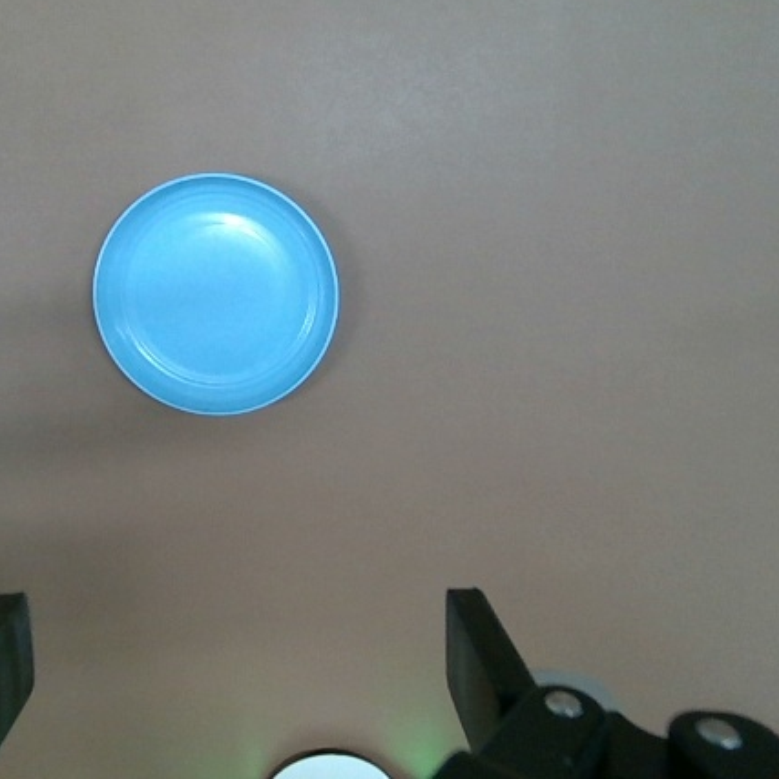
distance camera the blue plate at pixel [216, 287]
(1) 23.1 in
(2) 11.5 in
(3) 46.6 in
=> 1
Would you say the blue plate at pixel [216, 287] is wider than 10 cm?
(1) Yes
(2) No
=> 1
